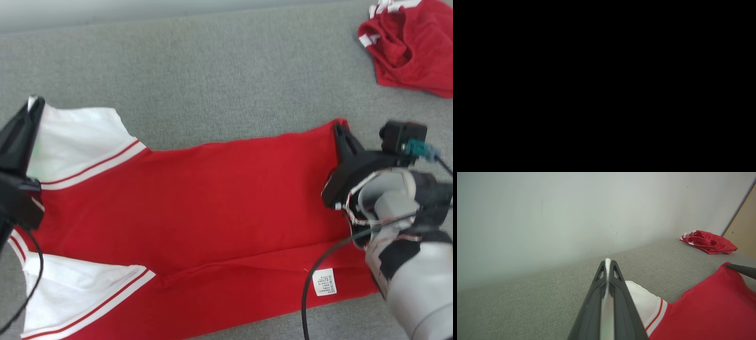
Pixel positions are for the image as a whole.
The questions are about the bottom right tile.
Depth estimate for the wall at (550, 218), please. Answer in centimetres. From the lens, the wall at (550, 218) is about 33.2 cm away.
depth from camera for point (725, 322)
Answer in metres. Point (725, 322) has a depth from the camera of 0.169 m.
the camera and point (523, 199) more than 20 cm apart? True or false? true
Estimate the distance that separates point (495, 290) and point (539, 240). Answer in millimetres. From point (495, 290) to point (539, 240) it is 183 mm.
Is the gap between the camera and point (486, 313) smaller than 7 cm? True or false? false
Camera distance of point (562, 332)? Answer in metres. The distance from the camera to point (562, 332) is 0.146 m.
